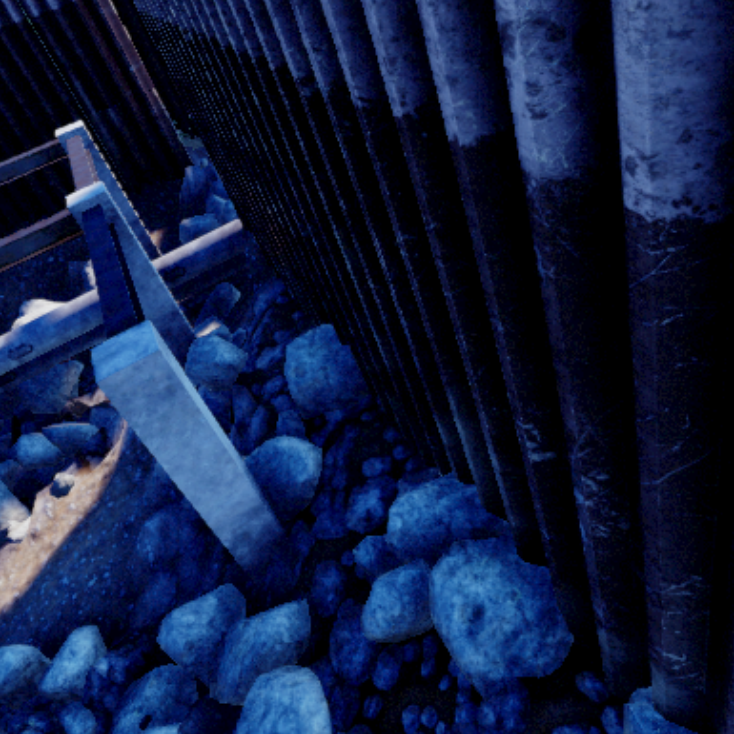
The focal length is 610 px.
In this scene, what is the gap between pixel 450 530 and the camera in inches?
232

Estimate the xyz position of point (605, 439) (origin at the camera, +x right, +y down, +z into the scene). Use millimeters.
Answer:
(1156, 334, 2971)

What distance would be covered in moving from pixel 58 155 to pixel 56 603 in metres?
9.33

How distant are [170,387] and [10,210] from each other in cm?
1516

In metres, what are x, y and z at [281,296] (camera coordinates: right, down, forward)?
(-1.53, -1.32, 10.98)

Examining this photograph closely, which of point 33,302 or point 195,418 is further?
point 33,302

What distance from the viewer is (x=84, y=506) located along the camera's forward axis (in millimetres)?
11337

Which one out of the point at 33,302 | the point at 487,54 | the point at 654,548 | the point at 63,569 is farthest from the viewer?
the point at 33,302

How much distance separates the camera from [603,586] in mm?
3976

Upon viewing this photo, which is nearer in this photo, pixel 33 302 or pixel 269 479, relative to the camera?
pixel 269 479

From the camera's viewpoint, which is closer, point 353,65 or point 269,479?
point 353,65

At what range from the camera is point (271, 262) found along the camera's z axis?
1124 centimetres

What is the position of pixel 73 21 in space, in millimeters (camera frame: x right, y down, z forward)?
(-7928, -9363, 15741)

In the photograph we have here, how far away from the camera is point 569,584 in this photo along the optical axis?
4812 millimetres

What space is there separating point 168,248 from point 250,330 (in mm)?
7835

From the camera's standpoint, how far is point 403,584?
5.94m

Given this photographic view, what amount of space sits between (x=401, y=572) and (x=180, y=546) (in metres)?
4.37

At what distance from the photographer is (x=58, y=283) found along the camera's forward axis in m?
17.6

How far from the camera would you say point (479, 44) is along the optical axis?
6.97 ft

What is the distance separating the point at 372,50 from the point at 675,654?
3.67 meters

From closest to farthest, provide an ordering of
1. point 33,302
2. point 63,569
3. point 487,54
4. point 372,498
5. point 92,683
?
point 487,54
point 372,498
point 92,683
point 63,569
point 33,302

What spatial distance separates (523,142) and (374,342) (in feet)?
15.4

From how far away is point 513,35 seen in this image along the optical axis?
1772 mm
